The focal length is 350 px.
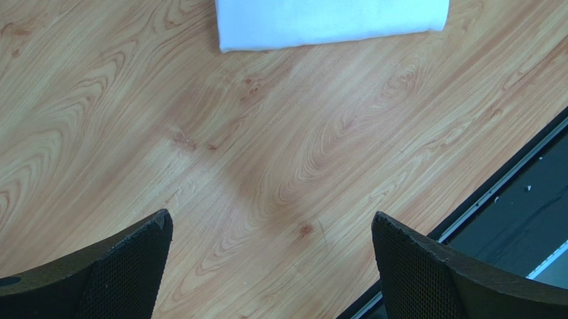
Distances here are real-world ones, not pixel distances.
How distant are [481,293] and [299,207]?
324 millimetres

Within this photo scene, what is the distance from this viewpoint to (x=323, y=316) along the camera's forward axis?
42.3 centimetres

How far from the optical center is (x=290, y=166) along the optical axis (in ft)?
1.254

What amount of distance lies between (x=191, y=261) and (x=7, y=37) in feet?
0.935

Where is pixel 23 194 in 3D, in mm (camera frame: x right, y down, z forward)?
(-269, 35, 342)

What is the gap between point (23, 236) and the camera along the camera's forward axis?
0.350 m

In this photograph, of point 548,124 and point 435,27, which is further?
point 548,124

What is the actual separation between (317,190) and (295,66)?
0.451 feet

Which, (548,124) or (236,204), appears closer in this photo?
(236,204)

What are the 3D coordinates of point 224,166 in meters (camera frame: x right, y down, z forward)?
(-0.064, 0.008, 0.371)

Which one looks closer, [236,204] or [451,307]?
[451,307]

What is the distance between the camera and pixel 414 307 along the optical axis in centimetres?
10.3

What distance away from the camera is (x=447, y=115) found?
400 mm

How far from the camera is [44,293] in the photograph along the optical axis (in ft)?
0.211

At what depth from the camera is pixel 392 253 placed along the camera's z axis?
0.395 feet

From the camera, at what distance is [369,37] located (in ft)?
1.184

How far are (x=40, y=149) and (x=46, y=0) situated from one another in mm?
141

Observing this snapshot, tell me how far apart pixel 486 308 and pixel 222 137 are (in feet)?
1.045

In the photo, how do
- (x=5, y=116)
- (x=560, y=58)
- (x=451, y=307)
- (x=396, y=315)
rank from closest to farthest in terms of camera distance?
(x=451, y=307) → (x=396, y=315) → (x=5, y=116) → (x=560, y=58)

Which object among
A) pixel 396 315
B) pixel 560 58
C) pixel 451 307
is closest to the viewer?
pixel 451 307

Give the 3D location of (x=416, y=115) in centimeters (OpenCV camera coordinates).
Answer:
(14.9, -4.9, 39.5)

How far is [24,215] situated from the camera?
1.137 ft

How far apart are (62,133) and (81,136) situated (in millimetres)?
18
